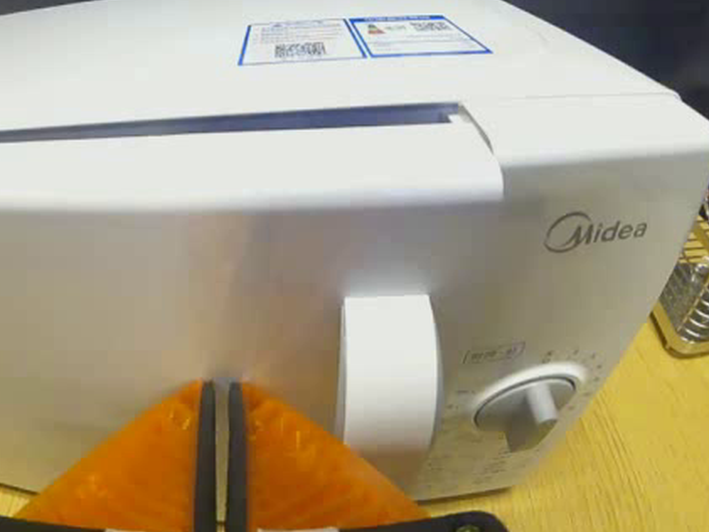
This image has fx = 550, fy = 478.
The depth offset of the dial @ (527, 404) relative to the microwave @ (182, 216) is 7 cm.
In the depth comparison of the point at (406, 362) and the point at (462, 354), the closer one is the point at (406, 362).
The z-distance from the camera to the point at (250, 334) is 14 cm.
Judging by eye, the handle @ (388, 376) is 13 cm from the camera.
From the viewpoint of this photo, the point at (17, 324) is 13 cm away.
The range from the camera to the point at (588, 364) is 18 cm.
